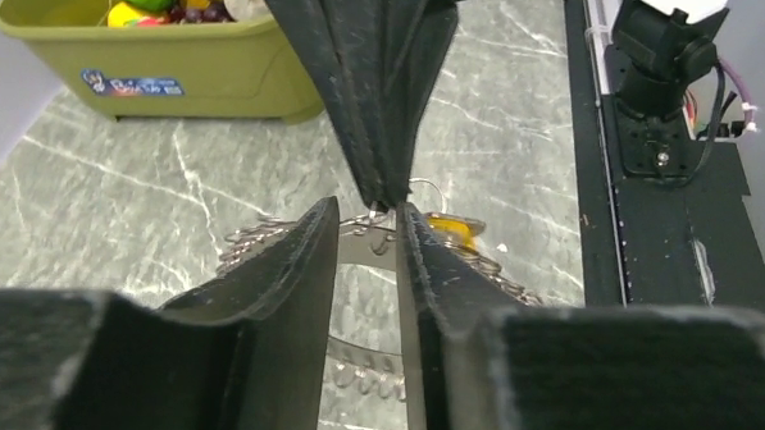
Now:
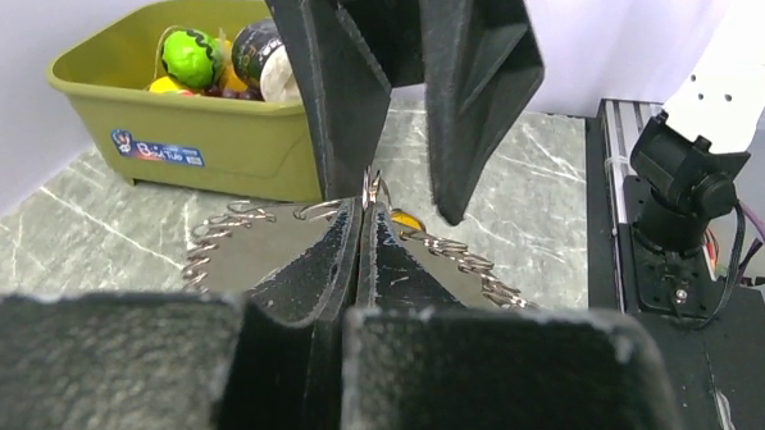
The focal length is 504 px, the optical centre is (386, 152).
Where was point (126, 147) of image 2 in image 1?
[100, 86]
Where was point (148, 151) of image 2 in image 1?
[123, 87]
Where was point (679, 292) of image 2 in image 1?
[661, 155]
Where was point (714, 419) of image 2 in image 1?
[692, 264]
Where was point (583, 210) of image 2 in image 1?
[567, 86]
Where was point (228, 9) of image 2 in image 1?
out of view
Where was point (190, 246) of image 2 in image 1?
[187, 175]
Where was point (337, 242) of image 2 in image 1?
on the gripper
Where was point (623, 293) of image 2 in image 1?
[609, 163]
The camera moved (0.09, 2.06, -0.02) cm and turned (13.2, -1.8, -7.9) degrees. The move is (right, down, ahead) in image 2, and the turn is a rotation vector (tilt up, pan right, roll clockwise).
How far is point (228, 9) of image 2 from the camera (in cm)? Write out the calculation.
Match in image 1: out of view, so can't triangulate
Depth ≈ 74.4 cm
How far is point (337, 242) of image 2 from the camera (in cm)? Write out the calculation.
Match in image 1: it moves with the camera, so can't triangulate
Depth ≈ 10.7 cm
